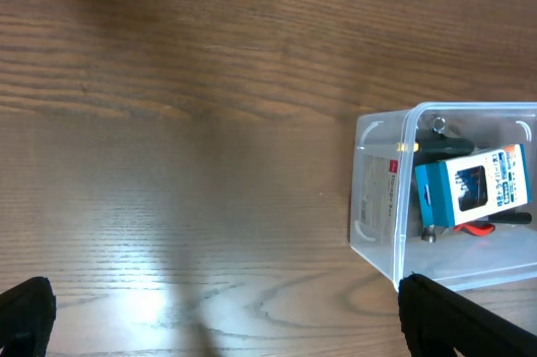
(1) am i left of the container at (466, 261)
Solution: yes
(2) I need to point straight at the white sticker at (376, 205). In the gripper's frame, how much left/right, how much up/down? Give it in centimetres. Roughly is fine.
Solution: 14 cm right, 11 cm down
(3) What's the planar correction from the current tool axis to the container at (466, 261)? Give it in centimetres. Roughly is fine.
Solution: 29 cm right, 21 cm down
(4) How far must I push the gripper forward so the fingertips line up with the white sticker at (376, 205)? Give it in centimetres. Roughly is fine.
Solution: 23 cm
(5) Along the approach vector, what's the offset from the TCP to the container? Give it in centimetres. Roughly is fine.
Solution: 25 cm
